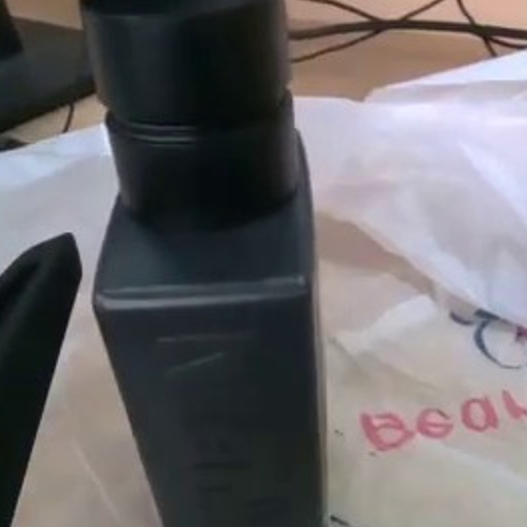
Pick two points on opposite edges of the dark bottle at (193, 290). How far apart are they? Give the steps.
True span ≈ 3.7 cm
Edges: (94, 295), (316, 284)
Span in pixels = √((316 - 94)² + (295 - 284)²) = 222 px
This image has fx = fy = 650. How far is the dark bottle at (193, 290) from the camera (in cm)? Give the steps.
Depth = focal length · true span / span in pixels = 650 · 3.7 / 222 = 10.8 cm
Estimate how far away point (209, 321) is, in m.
0.108
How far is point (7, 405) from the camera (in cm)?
9.1
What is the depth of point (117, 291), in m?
0.108
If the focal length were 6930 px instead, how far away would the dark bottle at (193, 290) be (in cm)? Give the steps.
Depth = focal length · true span / span in pixels = 6930 · 3.7 / 222 = 115.5 cm
